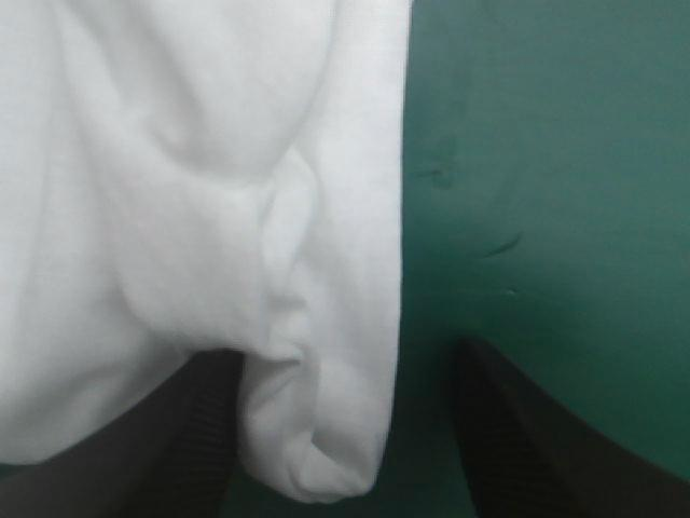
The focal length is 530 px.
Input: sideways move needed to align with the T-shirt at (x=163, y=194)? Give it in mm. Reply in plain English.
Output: In the left-right direction, the T-shirt at (x=163, y=194) is displaced from the claw by 35 millimeters left.
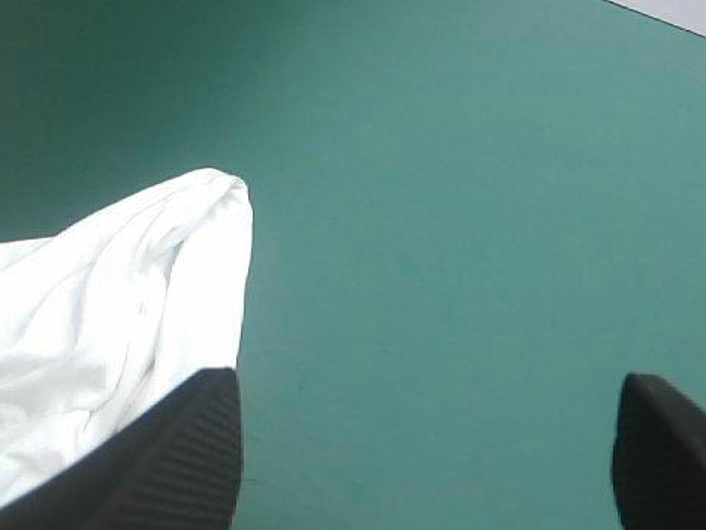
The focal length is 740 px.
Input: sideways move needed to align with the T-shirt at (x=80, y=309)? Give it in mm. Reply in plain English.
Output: In the left-right direction, the T-shirt at (x=80, y=309) is displaced from the claw by 189 millimeters left.
